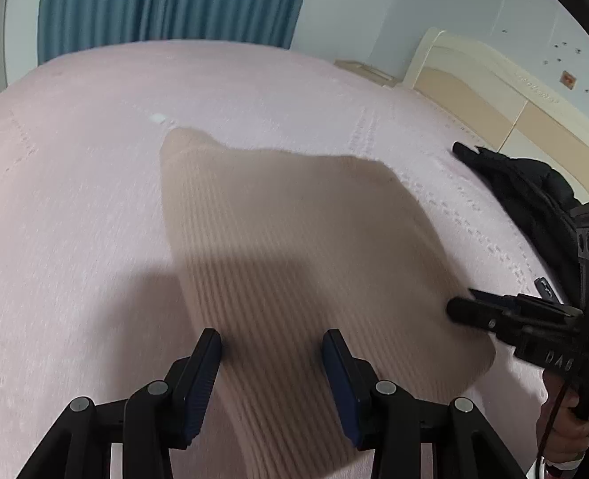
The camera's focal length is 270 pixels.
Point [150, 129] has a depth from the camera of 31.1 cm.
Depth comparison of point [143, 408] and point [426, 191]: the farther is point [426, 191].
Of the pair point [386, 385] and point [399, 372], the one farther out is point [399, 372].
